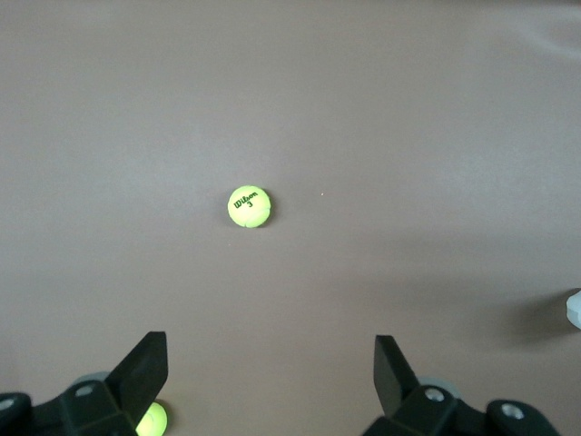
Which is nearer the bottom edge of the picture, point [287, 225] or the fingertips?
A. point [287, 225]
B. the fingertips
B
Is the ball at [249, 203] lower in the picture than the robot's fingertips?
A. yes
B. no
B
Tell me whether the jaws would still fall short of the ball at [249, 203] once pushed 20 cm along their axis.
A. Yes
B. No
A
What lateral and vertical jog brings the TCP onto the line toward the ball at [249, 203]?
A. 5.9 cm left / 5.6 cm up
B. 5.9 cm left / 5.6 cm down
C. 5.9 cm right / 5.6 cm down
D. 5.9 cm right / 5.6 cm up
A
